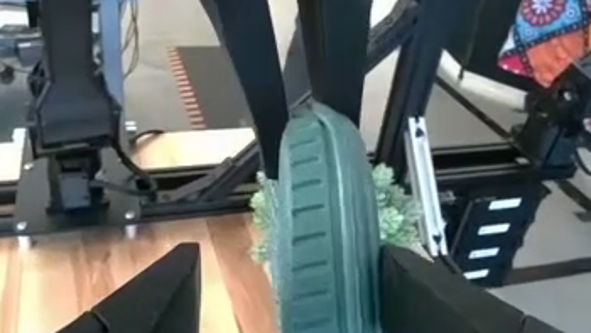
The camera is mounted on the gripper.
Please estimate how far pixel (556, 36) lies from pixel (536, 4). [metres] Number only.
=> 0.194
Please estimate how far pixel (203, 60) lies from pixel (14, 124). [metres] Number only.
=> 1.333
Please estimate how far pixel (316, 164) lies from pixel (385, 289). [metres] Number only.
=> 0.027
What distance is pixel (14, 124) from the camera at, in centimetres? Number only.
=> 182.7
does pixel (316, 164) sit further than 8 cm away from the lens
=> Yes.
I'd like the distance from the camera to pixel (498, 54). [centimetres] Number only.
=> 306.6
